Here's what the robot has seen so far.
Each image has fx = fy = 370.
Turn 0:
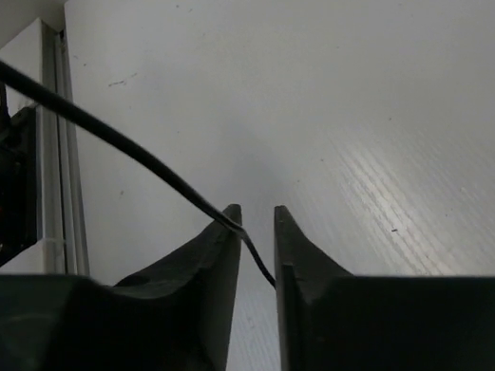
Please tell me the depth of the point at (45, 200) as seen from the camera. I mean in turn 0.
37.6 cm
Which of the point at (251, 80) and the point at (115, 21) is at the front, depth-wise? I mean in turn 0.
the point at (251, 80)
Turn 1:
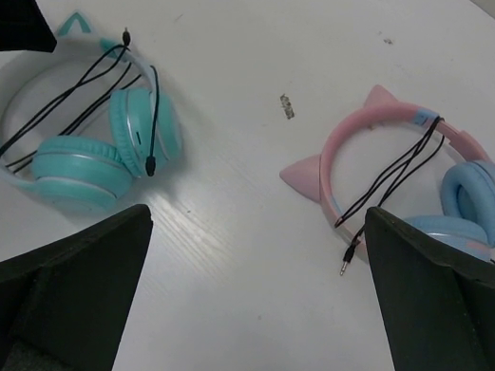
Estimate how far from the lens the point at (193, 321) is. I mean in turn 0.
6.3 cm
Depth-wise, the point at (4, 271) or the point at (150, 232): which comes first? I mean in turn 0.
the point at (150, 232)
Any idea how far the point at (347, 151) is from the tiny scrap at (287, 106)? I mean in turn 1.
8.6 cm
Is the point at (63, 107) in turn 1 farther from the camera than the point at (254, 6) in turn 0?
yes
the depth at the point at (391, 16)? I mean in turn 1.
46.9 cm
